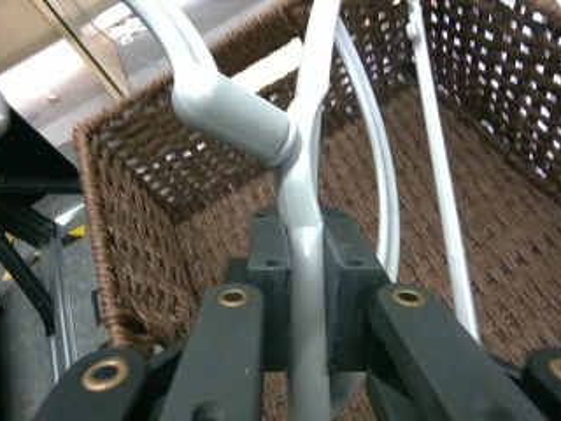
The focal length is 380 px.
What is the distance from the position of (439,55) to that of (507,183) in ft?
0.35

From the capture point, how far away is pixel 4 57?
1280mm

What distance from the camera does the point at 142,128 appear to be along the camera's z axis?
26.9 cm

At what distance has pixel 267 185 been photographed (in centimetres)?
32.5

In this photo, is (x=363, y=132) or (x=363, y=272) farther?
(x=363, y=132)

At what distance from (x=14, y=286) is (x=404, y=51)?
4.367ft

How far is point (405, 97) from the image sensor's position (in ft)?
1.07

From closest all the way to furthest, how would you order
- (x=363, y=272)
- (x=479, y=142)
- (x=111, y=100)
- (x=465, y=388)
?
(x=465, y=388) → (x=363, y=272) → (x=479, y=142) → (x=111, y=100)

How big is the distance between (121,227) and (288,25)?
17.5 cm

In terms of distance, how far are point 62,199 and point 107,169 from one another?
1286 mm

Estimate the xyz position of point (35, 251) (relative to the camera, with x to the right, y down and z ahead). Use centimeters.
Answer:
(-82.5, 13.9, 124.2)

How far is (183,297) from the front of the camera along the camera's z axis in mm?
246

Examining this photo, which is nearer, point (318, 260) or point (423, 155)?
point (318, 260)

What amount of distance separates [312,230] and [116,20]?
2241 mm

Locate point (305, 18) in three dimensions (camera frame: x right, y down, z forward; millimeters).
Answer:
(17, -133, 263)

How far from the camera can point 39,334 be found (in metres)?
1.06

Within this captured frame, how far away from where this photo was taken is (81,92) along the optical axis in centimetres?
171.5

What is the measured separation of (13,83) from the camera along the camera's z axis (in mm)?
1698

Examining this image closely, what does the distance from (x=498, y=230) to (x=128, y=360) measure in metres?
0.26

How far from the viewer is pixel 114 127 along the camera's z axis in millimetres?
258

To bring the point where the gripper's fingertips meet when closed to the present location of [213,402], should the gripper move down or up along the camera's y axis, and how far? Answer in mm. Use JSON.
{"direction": "down", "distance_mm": 18}

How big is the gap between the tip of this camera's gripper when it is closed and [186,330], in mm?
142

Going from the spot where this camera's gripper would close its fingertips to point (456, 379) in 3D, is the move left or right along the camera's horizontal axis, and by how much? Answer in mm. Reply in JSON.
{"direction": "right", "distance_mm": 20}

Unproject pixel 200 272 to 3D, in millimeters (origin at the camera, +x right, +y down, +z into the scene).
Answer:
(-64, 50, 302)

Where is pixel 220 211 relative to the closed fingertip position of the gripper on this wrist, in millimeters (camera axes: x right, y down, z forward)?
(-57, -7, 211)

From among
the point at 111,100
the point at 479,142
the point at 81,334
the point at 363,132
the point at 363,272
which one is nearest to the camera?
the point at 363,272

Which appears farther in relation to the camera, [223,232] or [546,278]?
[223,232]
